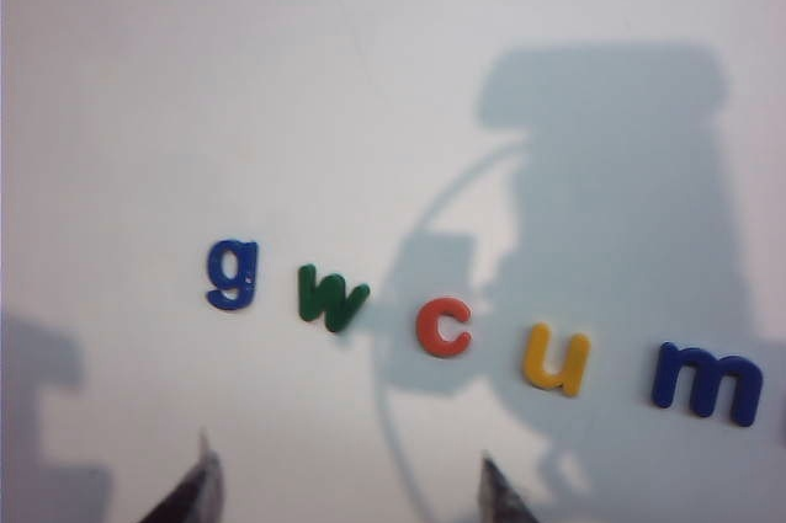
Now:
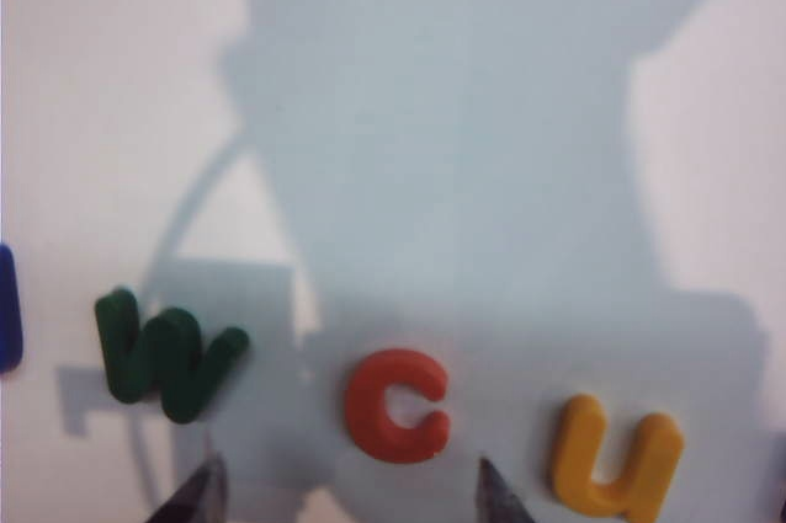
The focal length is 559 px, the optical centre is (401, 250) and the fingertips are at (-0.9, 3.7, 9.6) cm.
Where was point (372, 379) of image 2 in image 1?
[432, 312]
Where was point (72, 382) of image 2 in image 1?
[279, 312]
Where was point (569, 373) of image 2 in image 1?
[535, 310]
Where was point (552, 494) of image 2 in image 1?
[523, 376]
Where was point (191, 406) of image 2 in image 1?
[339, 324]
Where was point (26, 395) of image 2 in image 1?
[254, 320]
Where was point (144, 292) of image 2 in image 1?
[321, 266]
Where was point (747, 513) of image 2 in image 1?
[631, 395]
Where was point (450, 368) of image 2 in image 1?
[472, 307]
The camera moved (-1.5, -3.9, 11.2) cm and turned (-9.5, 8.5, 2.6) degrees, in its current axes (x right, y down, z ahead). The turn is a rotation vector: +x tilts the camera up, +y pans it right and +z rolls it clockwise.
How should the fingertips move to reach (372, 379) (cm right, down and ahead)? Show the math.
In image 1: (432, 312)
Lens distortion: small
Without the rotation = (432, 312) rotated by (9.5, -8.5, -2.6) degrees = (349, 219)
Shift in y = 219 - 379 = -160 px
Pixels from centre = 219 - 250 = -31 px
Depth = (focal length * move down - pixels from centre * move ahead) / shift = (559 * (-3.9) - (-31) * 11.2) / (-160) = (-2180.1 - (-347.2)) / (-160) = -1832.9 / (-160) = 11.5 cm
Right of the camera = (x - centre x) * depth / focal length = (372 - 401) * 11.5 / 559 = -0.6 cm
Down from the camera = (y - centre y) * depth / focal length = (379 - 250) * 11.5 / 559 = 2.7 cm
From the fingertips = (right, down, depth) - fingertips = (-0.6, 2.7, 11.5) - (-0.9, 3.7, 9.6) = (0.3, -1.0, 1.9) cm
Would the fingertips close on that exact spot? no
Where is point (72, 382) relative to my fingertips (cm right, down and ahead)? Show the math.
In image 1: (279, 312)
Lens distortion: small
Without the rotation = (279, 312) rotated by (9.5, -8.5, -2.6) degrees = (190, 227)
Shift in y = 227 - 382 = -155 px
Pixels from centre = 227 - 250 = -23 px
Depth = (focal length * move down - pixels from centre * move ahead) / shift = (559 * (-3.9) - (-23) * 11.2) / (-155) = (-2180.1 - (-257.6)) / (-155) = -1922.5 / (-155) = 12.4 cm
Right of the camera = (x - centre x) * depth / focal length = (72 - 401) * 12.4 / 559 = -7.3 cm
Down from the camera = (y - centre y) * depth / focal length = (382 - 250) * 12.4 / 559 = 2.9 cm
From the fingertips = (right, down, depth) - fingertips = (-7.3, 2.9, 12.4) - (-0.9, 3.7, 9.6) = (-6.4, -0.8, 2.8) cm
Would the fingertips close on that exact spot? no
